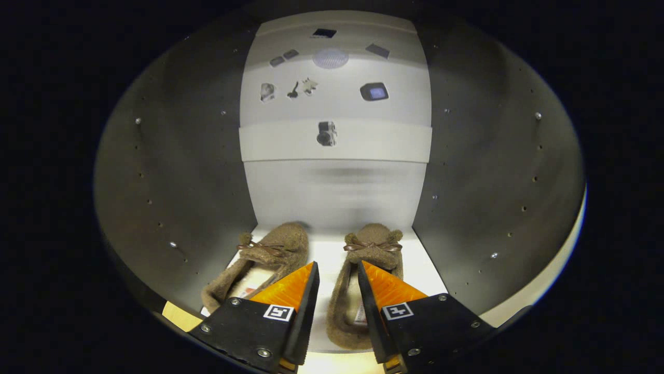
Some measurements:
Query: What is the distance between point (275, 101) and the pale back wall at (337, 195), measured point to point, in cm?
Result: 20.6
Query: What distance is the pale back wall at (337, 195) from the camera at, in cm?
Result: 28.8
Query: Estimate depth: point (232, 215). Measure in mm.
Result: 238
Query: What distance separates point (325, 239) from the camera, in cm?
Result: 29.5
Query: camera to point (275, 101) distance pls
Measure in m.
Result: 0.217
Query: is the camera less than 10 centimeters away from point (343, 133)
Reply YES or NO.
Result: NO
